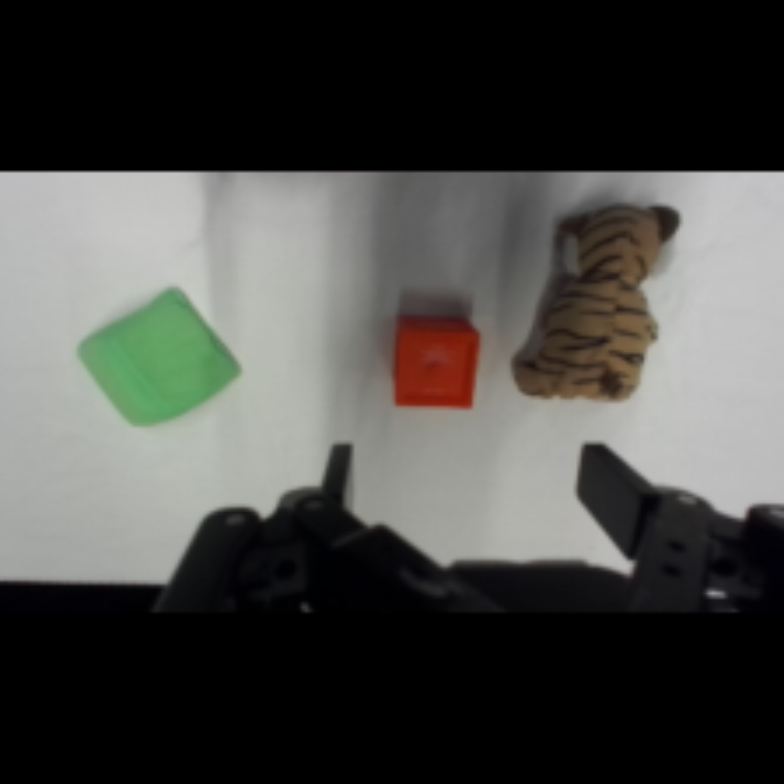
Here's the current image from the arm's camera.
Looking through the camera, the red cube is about 29.2 cm away.
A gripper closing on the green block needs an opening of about 9.3 cm.
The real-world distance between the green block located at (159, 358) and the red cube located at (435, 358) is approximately 20.3 cm.
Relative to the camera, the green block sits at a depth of 31.3 cm.
